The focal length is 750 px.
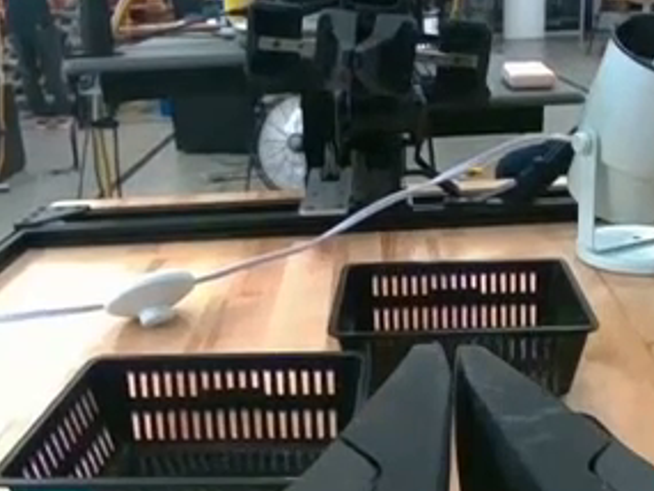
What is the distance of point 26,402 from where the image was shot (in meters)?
0.469

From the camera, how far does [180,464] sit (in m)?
0.401

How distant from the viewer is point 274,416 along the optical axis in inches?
15.94

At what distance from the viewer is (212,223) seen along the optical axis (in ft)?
2.315

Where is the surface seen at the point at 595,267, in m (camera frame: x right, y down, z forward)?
(0.210, 0.017, 0.566)

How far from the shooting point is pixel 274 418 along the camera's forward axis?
40.5 centimetres

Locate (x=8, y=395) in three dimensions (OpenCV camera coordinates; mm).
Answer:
(-199, 94, 480)

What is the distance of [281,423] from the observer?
1.328 ft

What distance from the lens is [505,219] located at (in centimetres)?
68.0

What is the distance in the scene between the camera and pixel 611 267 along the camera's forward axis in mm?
556

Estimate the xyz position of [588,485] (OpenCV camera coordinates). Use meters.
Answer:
(0.023, 0.021, 0.063)

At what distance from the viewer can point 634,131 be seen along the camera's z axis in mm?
550
